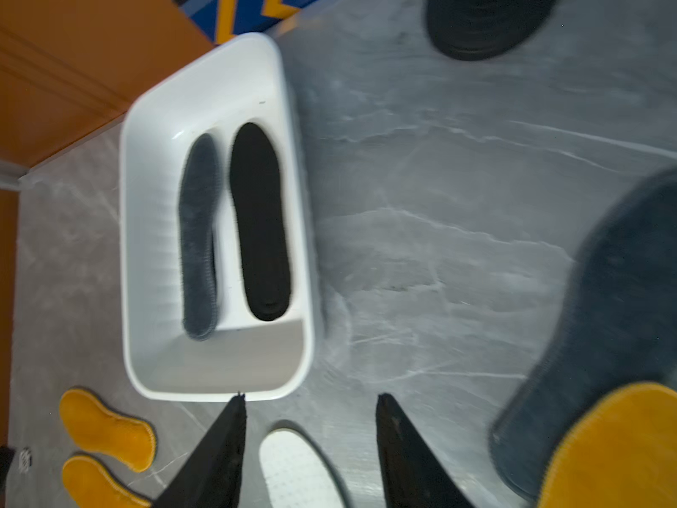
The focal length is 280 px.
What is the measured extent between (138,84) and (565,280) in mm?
622

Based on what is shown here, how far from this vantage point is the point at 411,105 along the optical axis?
30.5 cm

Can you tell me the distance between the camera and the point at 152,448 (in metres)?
0.375

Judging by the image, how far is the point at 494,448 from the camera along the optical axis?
0.261 metres

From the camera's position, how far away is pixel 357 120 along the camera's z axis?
0.323 meters

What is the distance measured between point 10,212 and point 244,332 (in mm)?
686

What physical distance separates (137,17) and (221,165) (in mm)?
202

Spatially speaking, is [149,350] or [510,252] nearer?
[510,252]

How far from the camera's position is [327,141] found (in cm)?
33.3

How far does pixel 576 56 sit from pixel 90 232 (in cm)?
70.1

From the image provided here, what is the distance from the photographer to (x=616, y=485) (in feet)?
0.757

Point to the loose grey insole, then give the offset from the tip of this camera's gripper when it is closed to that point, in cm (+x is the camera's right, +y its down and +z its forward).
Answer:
(639, 282), offset (23.6, -2.9, 14.5)

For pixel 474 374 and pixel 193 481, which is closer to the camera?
pixel 193 481

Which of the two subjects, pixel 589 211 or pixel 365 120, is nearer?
pixel 589 211

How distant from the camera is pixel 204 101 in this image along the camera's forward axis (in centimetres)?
36.4

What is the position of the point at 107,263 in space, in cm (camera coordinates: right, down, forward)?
(-39.8, 1.5, 45.2)

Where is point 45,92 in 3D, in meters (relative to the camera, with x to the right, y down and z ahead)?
(-0.485, -0.249, 0.420)

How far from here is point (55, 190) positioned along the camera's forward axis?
52.5cm
